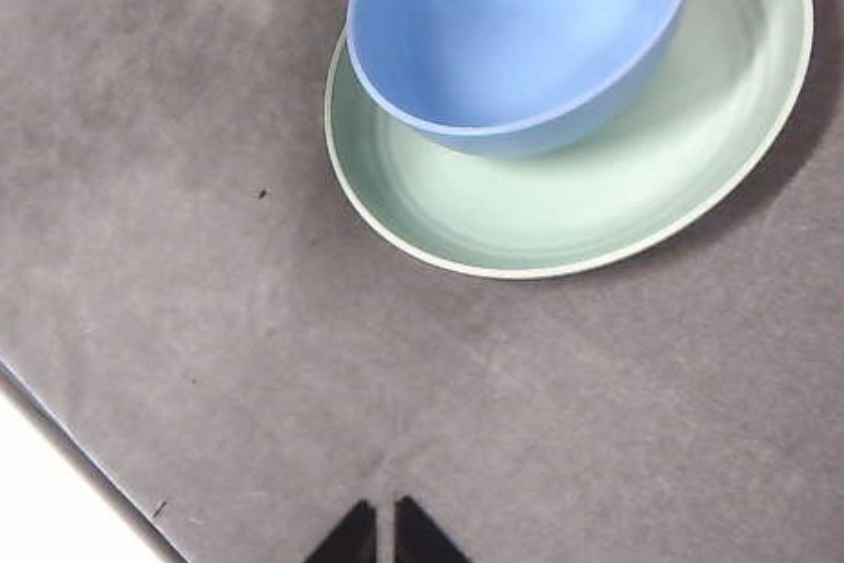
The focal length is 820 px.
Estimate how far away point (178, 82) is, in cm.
45.4
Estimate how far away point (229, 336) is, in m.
0.386
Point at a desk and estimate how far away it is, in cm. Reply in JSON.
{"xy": [694, 444], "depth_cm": 29.3}
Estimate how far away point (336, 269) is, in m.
0.376
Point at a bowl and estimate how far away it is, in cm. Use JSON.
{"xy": [521, 6], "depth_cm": 36.9}
